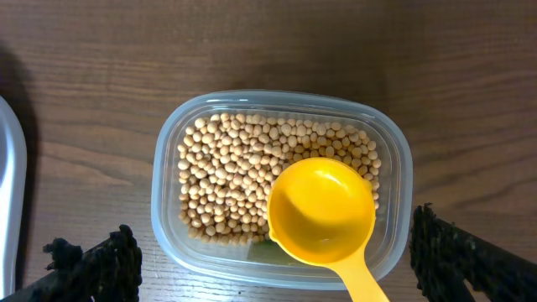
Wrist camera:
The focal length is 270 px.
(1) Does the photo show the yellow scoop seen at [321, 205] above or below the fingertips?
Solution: Above
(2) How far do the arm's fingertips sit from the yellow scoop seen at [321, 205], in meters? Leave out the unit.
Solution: 0.089
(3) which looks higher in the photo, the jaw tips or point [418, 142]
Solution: Point [418, 142]
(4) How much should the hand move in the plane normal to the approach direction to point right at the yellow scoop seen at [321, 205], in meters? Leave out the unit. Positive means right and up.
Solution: 0.036, -0.034
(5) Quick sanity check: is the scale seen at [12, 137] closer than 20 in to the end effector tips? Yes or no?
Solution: Yes
